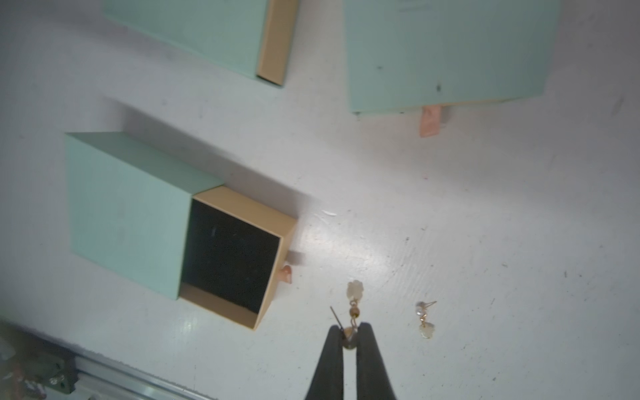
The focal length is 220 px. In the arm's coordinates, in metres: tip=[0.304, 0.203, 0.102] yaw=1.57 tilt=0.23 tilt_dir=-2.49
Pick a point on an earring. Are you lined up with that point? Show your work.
Earring: pixel (427, 328)
Where the gripper would land: (349, 241)
Error right in the image ≈ 0.069 m
Error up in the image ≈ -0.073 m
Image right, in the arm's axes = (cos(yaw), sin(yaw)) = (cos(1.57), sin(1.57)) = (0.001, 1.000)
Image up, in the arm's axes = (-sin(yaw), cos(yaw)) = (-1.000, 0.001)
Move = error right × image right + error up × image up = 0.069 × (0.001, 1.000) + (-0.073) × (-1.000, 0.001) = (0.073, 0.069) m
Target = tip + move = (0.304, 0.203) + (0.073, 0.069) = (0.377, 0.272) m
Distance to move = √(0.073² + 0.069²) = 0.100 m
Lined up (within 0.02 m)? 0.100 ≥ 0.02, so no
